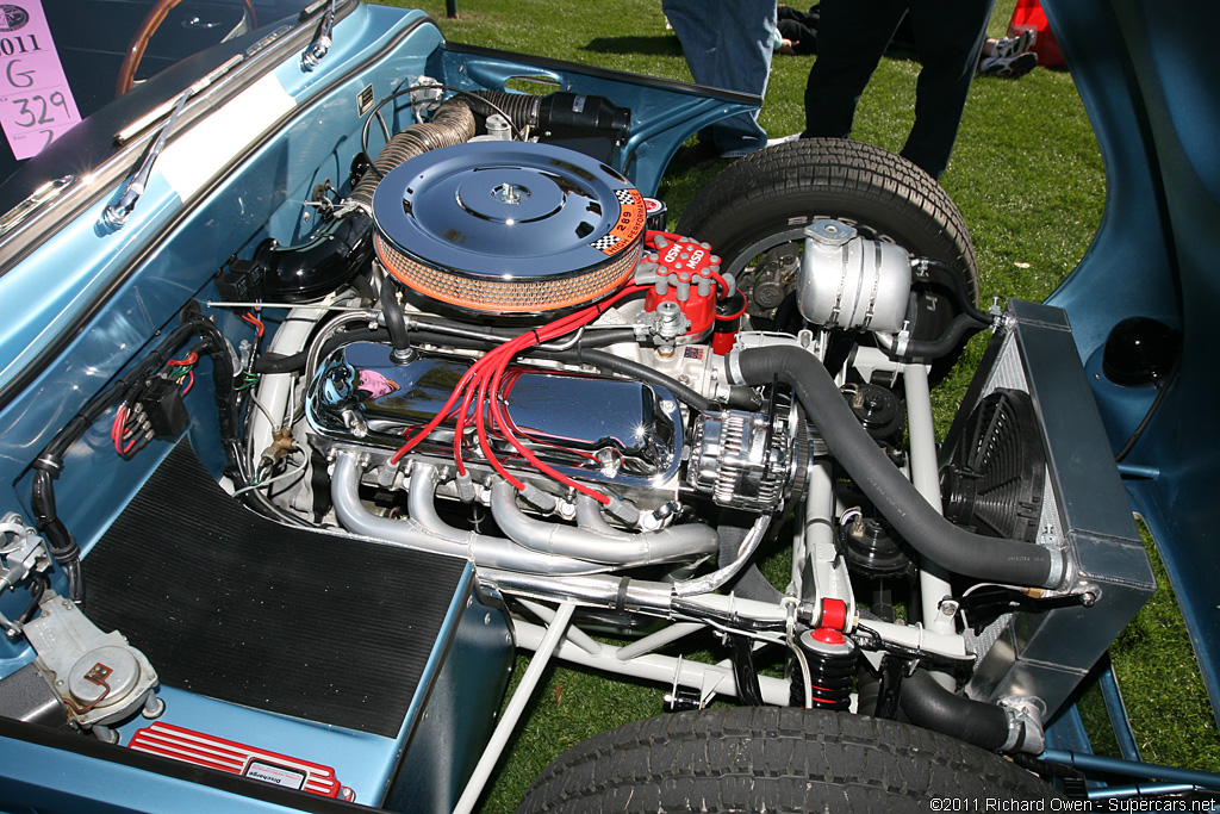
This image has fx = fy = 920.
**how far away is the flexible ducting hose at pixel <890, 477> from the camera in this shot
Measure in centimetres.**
106.0 centimetres

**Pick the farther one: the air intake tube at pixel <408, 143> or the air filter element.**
the air intake tube

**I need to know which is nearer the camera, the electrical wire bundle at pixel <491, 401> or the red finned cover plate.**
the red finned cover plate

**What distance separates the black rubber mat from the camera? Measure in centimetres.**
105.1 centimetres

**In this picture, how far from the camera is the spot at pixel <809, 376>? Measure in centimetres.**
114.2 centimetres

